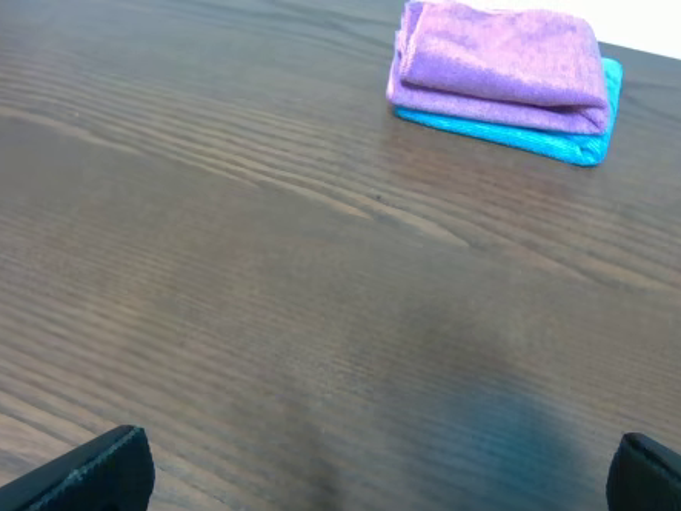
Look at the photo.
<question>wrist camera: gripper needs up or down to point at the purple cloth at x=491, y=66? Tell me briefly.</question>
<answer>Needs to go up.</answer>
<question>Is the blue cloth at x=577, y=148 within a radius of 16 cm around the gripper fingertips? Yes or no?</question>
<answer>no</answer>
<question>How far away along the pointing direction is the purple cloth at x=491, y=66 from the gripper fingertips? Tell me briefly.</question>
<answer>28.9 cm along the approach axis.</answer>
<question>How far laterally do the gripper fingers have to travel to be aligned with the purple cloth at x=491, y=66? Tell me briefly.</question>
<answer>Roughly 7.6 cm right for the purple cloth at x=491, y=66.</answer>
